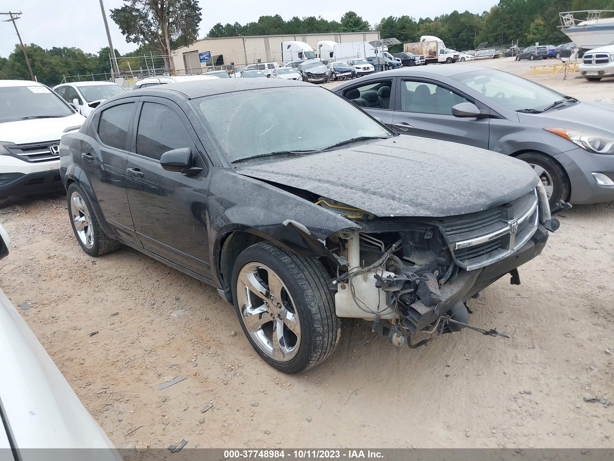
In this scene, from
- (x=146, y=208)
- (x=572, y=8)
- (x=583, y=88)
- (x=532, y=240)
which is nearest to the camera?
(x=532, y=240)

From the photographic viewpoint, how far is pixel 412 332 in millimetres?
2354

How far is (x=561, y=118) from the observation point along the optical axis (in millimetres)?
5012

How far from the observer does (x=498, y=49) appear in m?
65.6

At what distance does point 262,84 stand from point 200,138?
3.11 ft

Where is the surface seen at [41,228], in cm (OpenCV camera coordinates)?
(-365, -3, 636)

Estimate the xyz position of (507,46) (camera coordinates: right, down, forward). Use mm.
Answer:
(32207, -29598, 74375)

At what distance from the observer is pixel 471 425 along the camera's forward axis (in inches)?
96.5

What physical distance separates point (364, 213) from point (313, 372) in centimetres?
115

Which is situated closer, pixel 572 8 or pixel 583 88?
pixel 583 88

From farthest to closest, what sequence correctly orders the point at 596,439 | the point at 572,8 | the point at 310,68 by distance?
the point at 572,8, the point at 310,68, the point at 596,439

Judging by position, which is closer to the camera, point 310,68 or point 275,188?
point 275,188

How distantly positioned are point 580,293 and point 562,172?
1712 millimetres

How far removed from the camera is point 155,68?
32688 millimetres

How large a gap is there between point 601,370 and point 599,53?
18.2 meters

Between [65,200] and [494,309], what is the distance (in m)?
7.11

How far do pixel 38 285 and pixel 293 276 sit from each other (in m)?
3.29

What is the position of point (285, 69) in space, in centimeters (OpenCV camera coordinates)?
(-150, -1119, 3206)

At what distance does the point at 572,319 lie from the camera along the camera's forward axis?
10.7ft

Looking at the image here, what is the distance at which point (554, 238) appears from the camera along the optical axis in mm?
4543

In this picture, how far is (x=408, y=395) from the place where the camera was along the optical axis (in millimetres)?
2717

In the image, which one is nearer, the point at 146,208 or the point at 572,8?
the point at 146,208

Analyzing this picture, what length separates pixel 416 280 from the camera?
233 centimetres
